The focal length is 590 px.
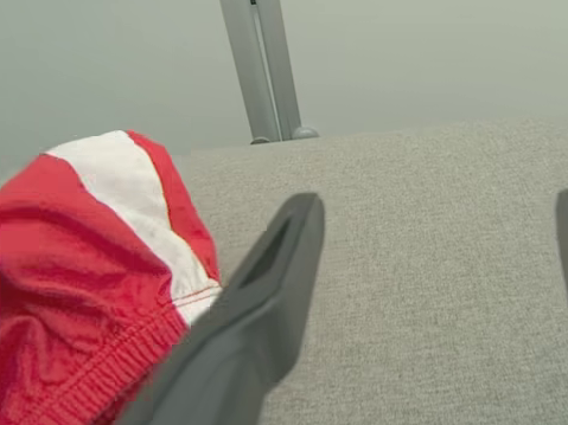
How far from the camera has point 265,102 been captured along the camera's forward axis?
845 millimetres

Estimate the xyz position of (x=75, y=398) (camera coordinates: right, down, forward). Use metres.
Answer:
(-0.065, 0.060, 0.213)

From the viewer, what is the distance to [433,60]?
2.588 feet

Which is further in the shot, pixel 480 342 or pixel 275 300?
pixel 480 342

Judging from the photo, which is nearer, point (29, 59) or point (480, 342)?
point (480, 342)

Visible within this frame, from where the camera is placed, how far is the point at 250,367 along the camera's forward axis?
82mm

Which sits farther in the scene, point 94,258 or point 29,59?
point 29,59

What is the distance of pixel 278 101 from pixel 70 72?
27.3 centimetres

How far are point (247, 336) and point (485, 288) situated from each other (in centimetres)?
24.6

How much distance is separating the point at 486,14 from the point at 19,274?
0.695m

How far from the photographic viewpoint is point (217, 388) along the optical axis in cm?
7.6

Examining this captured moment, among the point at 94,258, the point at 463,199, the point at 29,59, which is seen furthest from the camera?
the point at 29,59

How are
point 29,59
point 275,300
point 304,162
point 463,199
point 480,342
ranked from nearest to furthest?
point 275,300
point 480,342
point 463,199
point 304,162
point 29,59

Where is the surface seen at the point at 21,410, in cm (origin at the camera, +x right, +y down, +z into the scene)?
(-8.2, 6.3, 21.5)

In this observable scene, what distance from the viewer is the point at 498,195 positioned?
37.4cm

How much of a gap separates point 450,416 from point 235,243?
177 mm

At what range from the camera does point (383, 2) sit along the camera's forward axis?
75.6 centimetres

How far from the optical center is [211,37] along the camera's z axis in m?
0.801

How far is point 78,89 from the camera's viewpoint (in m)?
0.857

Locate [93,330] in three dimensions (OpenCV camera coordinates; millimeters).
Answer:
(-64, 41, 227)

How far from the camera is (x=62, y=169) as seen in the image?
0.823 ft

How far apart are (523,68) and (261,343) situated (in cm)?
80.4

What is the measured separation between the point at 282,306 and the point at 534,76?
2.648 feet
